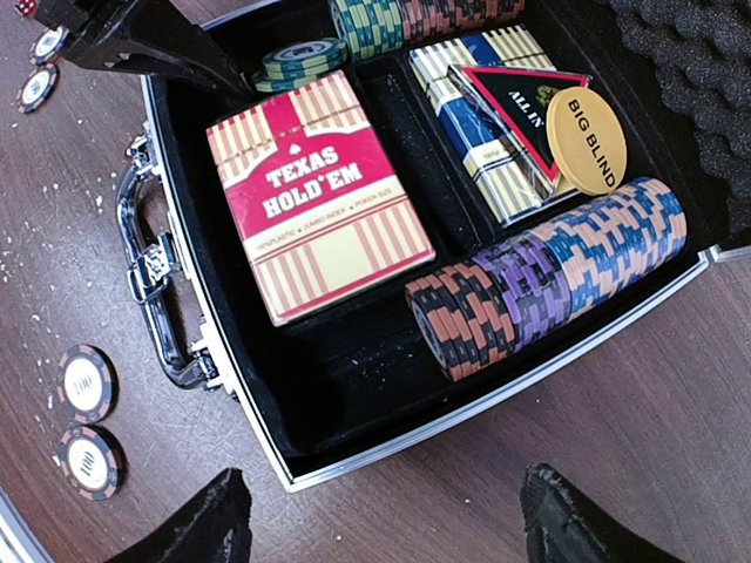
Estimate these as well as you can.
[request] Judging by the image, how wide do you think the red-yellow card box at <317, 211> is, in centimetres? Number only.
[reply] 6.5
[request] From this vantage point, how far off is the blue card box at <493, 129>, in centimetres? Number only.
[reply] 15.2
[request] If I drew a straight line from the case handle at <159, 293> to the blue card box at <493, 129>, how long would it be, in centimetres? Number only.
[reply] 15.5
